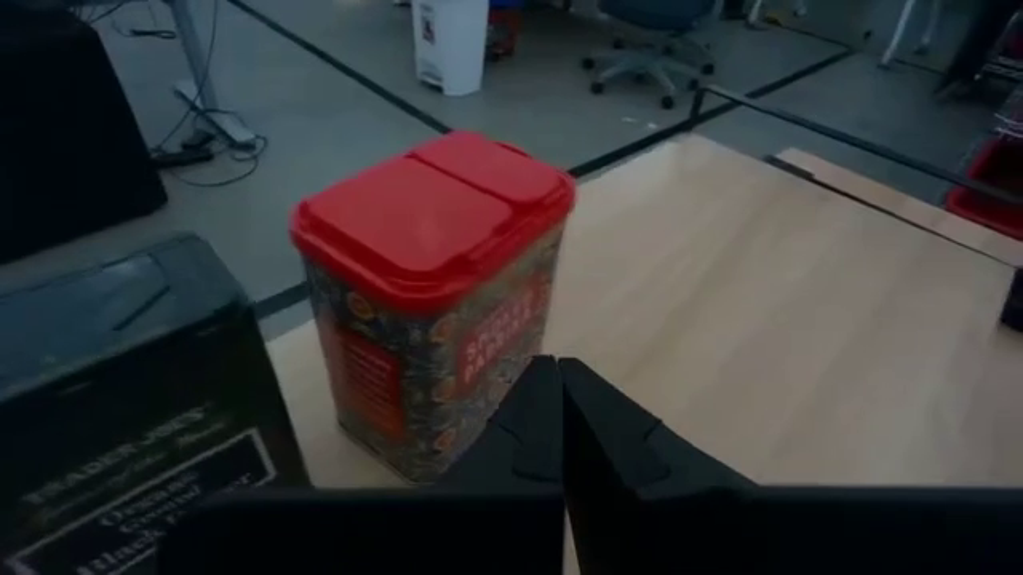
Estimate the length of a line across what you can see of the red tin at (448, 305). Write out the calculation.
Physical size ≈ 6.6 cm
Edges: (320, 338), (554, 279)
Apparent size = √((554 − 320)² + (338 − 279)²) = 241 px
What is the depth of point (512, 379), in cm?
16.5
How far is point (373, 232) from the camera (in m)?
0.113
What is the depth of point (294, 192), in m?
1.885
